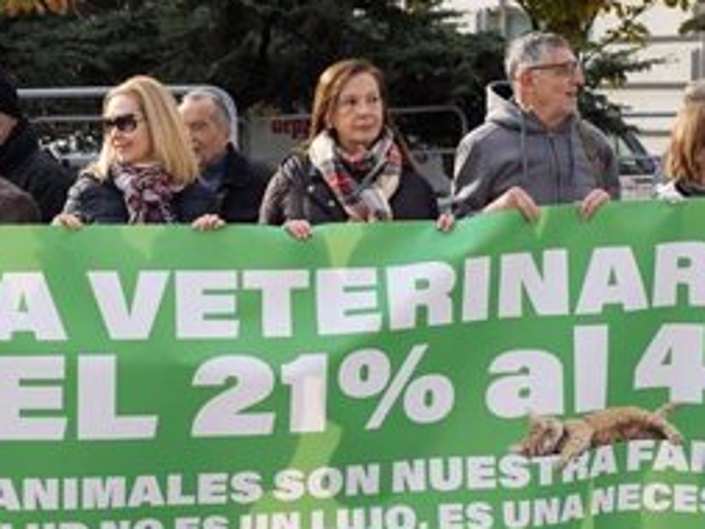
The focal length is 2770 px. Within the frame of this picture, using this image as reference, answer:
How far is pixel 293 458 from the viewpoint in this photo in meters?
8.21

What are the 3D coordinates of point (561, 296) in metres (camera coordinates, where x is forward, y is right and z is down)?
(8.46, 0.64, 0.10)

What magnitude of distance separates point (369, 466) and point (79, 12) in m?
15.8

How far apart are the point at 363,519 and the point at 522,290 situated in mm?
860

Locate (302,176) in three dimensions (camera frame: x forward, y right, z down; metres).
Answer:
(8.61, -0.16, -0.27)

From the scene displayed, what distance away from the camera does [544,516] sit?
8379 millimetres

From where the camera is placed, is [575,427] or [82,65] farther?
[82,65]

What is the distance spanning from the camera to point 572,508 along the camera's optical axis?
8422 millimetres

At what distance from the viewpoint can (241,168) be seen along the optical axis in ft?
33.7

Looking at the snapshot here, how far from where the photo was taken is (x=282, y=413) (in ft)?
27.0

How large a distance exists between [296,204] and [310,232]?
30 cm

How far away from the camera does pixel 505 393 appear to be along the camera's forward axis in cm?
839

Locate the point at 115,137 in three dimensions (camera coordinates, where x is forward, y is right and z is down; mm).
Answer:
(8558, -728, -390)

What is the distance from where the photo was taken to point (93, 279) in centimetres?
815

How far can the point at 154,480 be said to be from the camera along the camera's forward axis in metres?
8.16

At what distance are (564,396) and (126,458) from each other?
53.2 inches

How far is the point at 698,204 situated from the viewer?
8570mm

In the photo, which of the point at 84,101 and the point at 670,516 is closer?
the point at 670,516

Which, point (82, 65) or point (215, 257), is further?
point (82, 65)

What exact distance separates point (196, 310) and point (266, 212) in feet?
1.77

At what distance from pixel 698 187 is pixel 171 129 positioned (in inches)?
67.0
